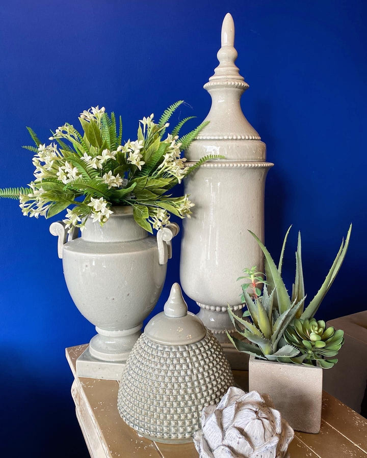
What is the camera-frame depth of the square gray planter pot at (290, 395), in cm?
62.3
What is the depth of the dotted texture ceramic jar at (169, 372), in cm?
58.3
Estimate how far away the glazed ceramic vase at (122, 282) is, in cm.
78.3
